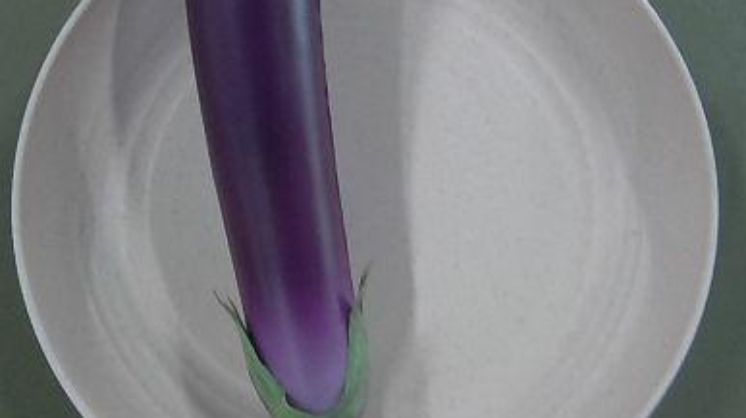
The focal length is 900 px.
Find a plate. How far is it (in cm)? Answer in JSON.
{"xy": [527, 151], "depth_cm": 31.6}
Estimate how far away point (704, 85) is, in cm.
32.3
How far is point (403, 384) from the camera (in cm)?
30.7
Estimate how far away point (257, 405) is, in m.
0.30
